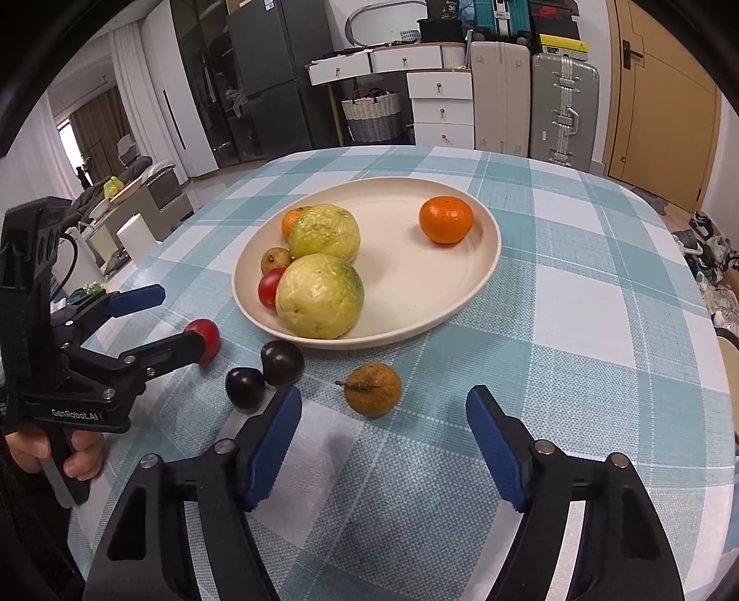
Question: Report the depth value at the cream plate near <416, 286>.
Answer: 7.6 inches

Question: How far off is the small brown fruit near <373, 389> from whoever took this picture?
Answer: 5.0 inches

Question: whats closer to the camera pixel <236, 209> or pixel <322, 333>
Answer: Pixel <322, 333>

